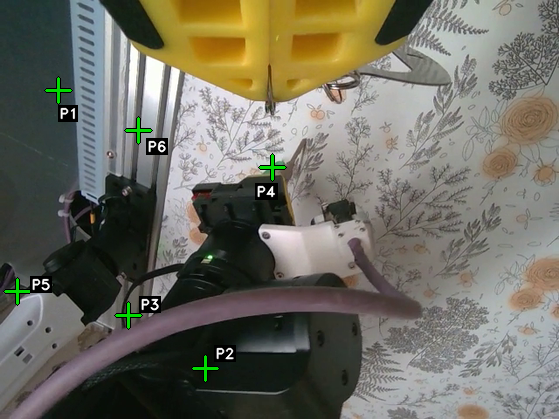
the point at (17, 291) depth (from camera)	27.4 inches
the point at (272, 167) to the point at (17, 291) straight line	26.0 inches
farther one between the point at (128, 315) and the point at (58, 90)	the point at (128, 315)
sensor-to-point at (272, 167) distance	14.4 inches
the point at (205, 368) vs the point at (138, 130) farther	the point at (138, 130)
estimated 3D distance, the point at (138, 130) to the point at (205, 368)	13.1 inches
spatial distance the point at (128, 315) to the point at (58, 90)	16.4 inches
